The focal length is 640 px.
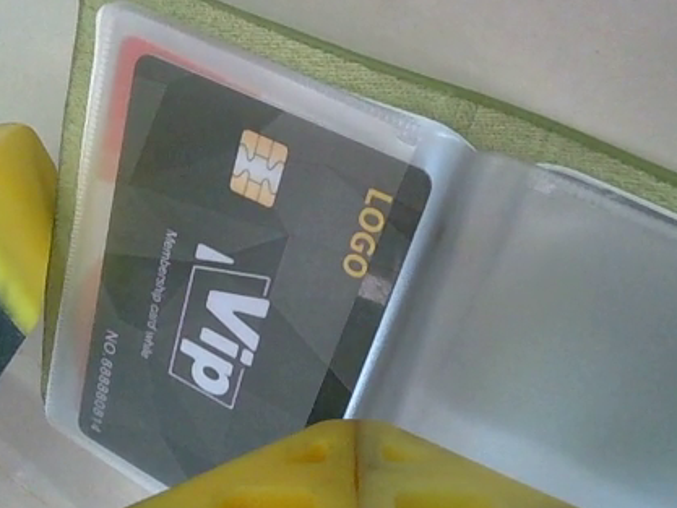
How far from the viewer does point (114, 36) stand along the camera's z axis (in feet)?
0.350

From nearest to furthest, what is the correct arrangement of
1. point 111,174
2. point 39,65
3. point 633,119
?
point 633,119
point 111,174
point 39,65

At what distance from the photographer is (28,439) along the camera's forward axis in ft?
0.648

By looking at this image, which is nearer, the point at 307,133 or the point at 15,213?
the point at 307,133

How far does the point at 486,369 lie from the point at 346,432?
1.45 inches

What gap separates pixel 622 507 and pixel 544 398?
2.2 centimetres

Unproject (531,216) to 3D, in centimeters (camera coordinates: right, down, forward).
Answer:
(3.1, -0.6, 10.2)

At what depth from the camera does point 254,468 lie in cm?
7.7

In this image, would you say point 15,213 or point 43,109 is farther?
point 43,109

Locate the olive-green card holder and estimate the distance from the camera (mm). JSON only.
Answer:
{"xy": [315, 70], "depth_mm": 98}

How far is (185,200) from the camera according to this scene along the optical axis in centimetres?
10.8

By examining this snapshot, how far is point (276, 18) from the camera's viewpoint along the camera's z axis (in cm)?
11.7

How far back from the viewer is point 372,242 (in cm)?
9.9

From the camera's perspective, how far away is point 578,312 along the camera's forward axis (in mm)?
103

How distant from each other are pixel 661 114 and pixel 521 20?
0.082 ft

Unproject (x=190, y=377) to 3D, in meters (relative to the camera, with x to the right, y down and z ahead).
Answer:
(-0.027, 0.023, 0.120)

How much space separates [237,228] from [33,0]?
0.090 m

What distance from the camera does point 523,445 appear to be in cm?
11.4

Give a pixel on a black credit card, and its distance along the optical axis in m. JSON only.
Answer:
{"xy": [250, 273], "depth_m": 0.107}
